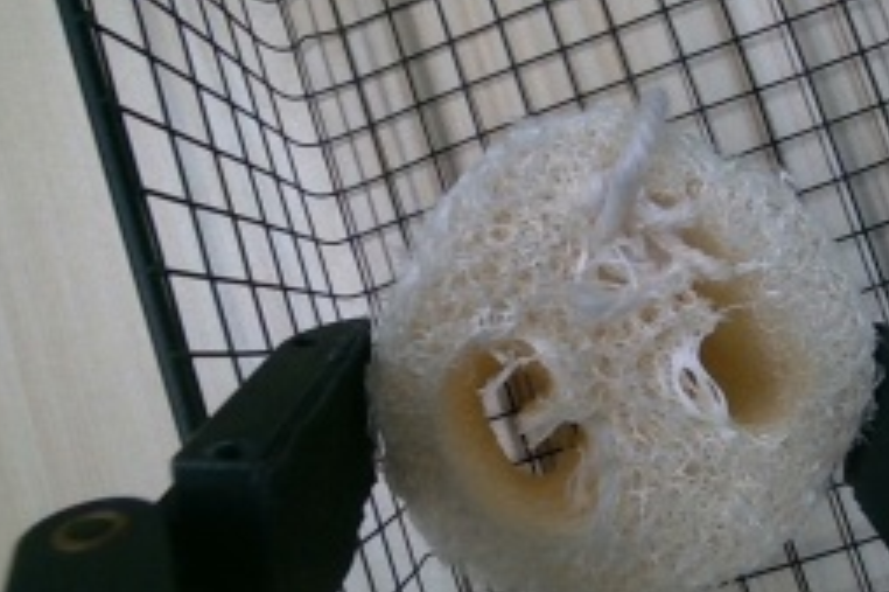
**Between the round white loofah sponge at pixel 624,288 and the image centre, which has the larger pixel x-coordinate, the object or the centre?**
the object

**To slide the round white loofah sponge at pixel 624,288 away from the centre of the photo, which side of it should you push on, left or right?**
left

